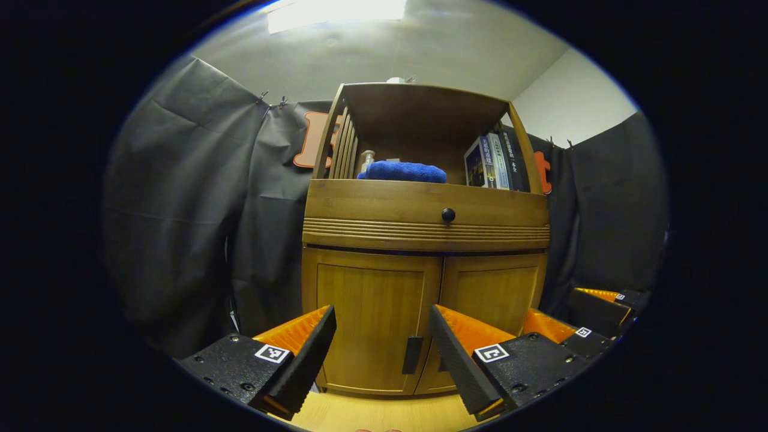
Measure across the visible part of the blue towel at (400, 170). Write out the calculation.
Real size ≈ 16.8 cm
Opposite edges: (367, 169), (445, 173)
Size in the image = √((445 − 367)² + (173 − 169)²) = 78 px
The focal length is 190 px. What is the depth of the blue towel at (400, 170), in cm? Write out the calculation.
Distance from the camera = focal length × real size / size in the image = 190 × 16.8 / 78 = 40.9 cm
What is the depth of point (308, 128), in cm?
77.2
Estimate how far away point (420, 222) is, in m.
0.327
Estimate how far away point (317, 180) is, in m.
0.360
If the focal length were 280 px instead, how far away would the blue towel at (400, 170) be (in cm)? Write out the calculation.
Distance from the camera = focal length × real size / size in the image = 280 × 16.8 / 78 = 60.3 cm
